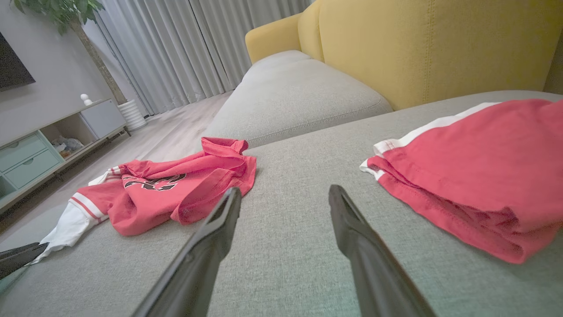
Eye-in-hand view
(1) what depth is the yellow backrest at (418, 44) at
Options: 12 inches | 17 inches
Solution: 17 inches
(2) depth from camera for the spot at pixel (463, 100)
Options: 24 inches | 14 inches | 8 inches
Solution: 14 inches
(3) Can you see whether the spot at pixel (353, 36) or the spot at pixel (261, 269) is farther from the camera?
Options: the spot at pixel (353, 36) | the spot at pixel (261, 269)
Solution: the spot at pixel (353, 36)
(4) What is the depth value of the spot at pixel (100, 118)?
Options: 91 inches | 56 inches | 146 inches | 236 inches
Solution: 91 inches
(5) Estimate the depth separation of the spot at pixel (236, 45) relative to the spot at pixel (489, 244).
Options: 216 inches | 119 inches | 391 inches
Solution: 119 inches
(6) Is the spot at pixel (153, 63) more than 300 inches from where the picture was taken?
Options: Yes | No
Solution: No
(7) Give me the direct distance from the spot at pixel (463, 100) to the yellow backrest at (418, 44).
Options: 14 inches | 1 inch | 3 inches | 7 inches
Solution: 7 inches
